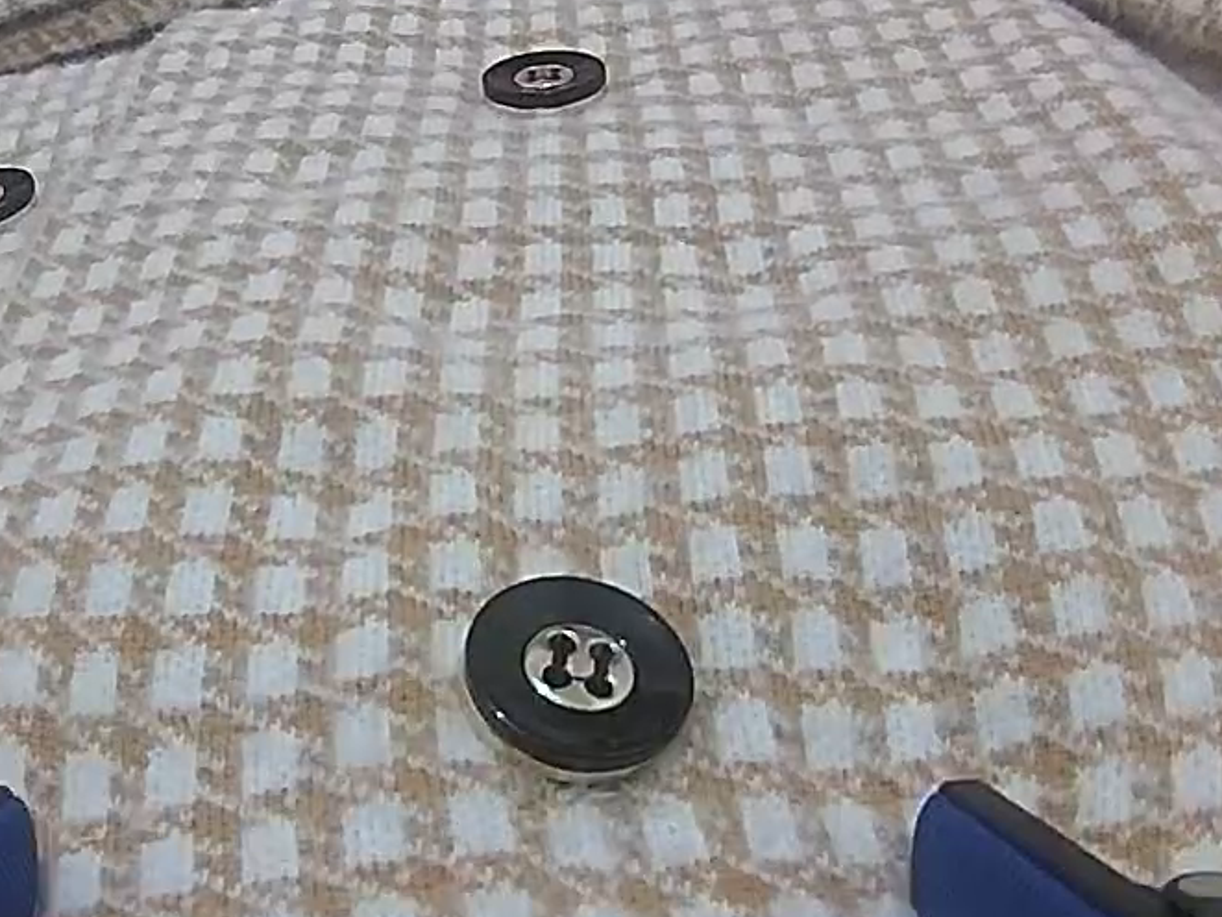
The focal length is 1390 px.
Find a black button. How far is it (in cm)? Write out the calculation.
Position in the image: (572, 666)
Edges: (478, 612), (675, 735)
Apparent span = sqrt((675 - 478)^2 + (735 - 612)^2) = 232 px
Real span ≈ 2.8 cm
Depth = focal length * real span / apparent span = 1390 * 2.8 / 232 = 16.8 cm
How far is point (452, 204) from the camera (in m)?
0.255
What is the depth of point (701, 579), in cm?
17.1
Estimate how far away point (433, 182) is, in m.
0.261
